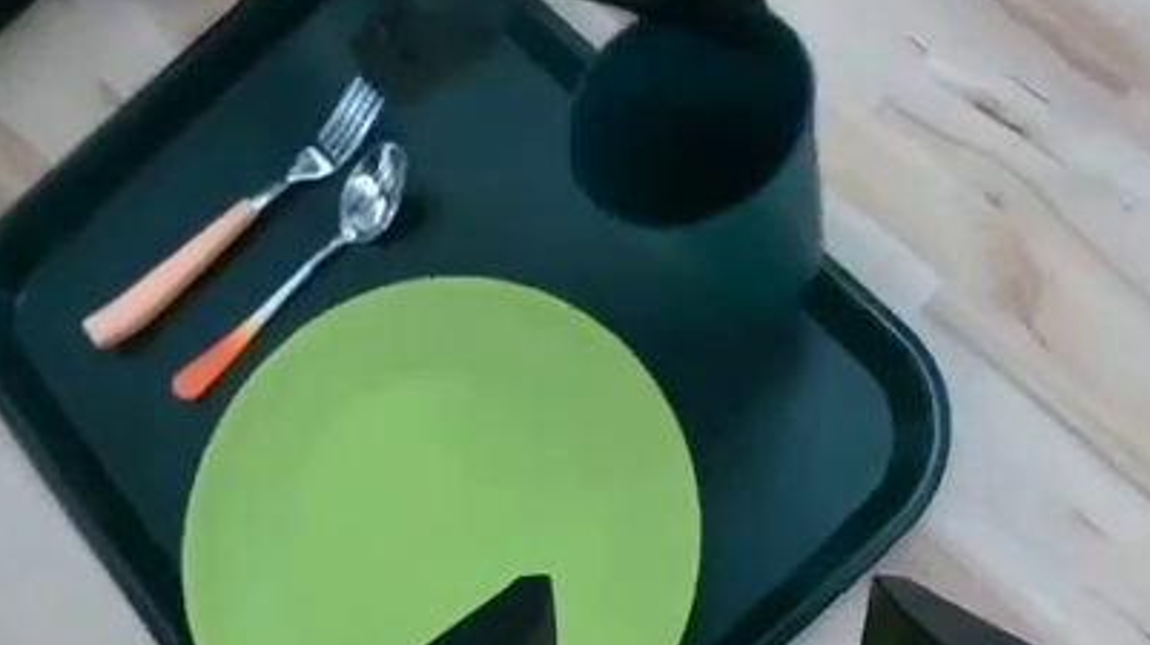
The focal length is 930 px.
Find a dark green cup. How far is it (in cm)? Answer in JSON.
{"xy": [692, 153], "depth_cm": 34.6}
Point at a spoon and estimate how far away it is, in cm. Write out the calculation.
Location: (379, 173)
Opposite edges: (203, 394), (406, 157)
Size in the image = √((406 − 203)² + (394 − 157)²) = 312 px
Real size ≈ 16.4 cm
Depth = focal length × real size / size in the image = 930 × 16.4 / 312 = 48.9 cm
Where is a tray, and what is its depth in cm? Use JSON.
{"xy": [807, 411], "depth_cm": 43.1}
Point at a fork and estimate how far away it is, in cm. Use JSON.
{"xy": [127, 313], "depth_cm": 49.2}
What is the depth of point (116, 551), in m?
0.454
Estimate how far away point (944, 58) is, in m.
0.458
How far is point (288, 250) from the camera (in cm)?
49.4
